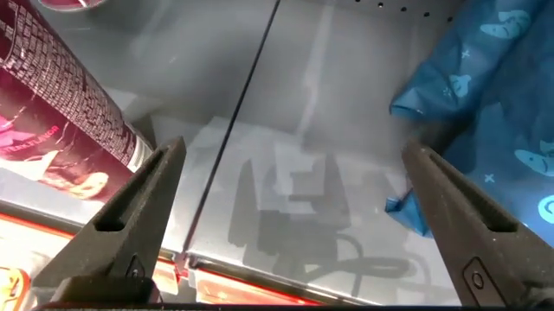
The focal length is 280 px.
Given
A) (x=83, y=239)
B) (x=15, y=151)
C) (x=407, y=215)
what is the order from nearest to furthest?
(x=83, y=239) < (x=15, y=151) < (x=407, y=215)

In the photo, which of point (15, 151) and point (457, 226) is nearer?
point (457, 226)

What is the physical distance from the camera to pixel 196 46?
0.328 m

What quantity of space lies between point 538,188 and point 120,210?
20.1 centimetres

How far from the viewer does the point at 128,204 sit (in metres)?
0.086

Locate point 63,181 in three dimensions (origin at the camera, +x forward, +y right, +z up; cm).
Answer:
(17.4, -13.1, -1.6)

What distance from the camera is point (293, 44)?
0.333 meters

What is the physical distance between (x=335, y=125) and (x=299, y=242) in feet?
0.406

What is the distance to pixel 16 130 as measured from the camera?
0.411 feet

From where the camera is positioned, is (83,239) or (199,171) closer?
(83,239)

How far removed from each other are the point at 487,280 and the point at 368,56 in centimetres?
29.3

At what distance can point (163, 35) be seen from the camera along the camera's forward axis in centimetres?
33.3

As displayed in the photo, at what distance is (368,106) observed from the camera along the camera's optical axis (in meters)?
0.299

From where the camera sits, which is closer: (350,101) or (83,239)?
(83,239)

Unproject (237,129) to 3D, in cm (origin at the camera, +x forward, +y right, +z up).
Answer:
(28.5, -3.8, 2.7)

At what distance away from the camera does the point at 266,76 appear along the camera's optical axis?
31.5 cm

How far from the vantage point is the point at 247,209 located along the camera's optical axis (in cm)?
24.8

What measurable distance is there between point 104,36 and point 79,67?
0.221 metres

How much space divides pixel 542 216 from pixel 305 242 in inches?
5.97

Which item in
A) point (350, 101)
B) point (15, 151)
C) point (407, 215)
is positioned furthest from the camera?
point (350, 101)

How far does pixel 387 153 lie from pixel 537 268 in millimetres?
214

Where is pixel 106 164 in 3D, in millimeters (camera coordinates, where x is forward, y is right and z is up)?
(185, -111, -6)

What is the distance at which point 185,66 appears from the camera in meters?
0.317
